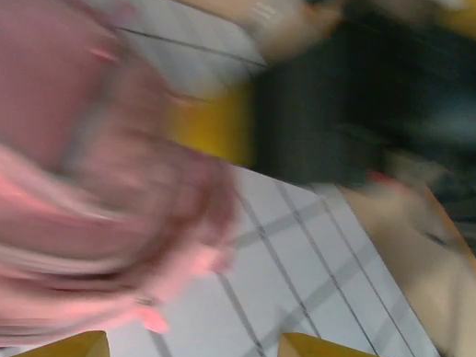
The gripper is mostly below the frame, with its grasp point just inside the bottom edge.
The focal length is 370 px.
State whether the blurred bag at (31, 178) appears left or right of the gripper. Tell me briefly.
Easy: left.
How far should I advance the hand so its fingertips are level with the blurred bag at (31, 178)? Answer in a sentence.
That'd be 0.105 metres.
